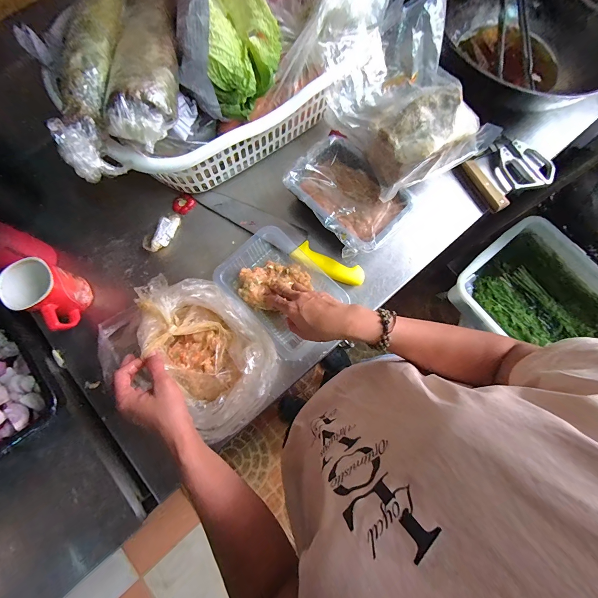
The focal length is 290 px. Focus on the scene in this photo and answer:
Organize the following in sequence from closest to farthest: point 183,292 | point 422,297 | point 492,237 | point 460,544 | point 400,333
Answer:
point 460,544 < point 400,333 < point 183,292 < point 492,237 < point 422,297

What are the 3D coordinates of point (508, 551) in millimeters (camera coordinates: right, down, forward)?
(106, 128, 145)

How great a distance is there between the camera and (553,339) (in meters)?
0.787

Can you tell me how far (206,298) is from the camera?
44.9 cm

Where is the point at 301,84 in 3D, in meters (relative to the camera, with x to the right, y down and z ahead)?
(0.003, -0.347, 0.463)

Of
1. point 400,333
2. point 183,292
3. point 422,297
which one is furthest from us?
point 422,297

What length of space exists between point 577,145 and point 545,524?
1116 mm

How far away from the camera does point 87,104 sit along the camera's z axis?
0.340 metres

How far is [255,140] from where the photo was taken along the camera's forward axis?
472 millimetres

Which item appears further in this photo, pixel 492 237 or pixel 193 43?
pixel 492 237

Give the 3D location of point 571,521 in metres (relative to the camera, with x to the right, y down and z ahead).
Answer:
(0.132, 0.108, 0.139)

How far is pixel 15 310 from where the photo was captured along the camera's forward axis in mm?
407

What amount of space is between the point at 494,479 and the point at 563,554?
0.123ft

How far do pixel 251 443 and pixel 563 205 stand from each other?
1415mm

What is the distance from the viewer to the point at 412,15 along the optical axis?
0.427 meters

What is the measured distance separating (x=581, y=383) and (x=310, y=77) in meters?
0.522

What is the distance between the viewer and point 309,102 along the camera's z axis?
478mm

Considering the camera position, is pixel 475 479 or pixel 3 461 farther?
pixel 3 461

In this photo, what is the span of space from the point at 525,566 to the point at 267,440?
115.5cm

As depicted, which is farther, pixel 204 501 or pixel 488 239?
pixel 488 239

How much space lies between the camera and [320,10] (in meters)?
0.417

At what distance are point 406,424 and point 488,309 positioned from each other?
708 millimetres

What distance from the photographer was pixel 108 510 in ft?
1.290
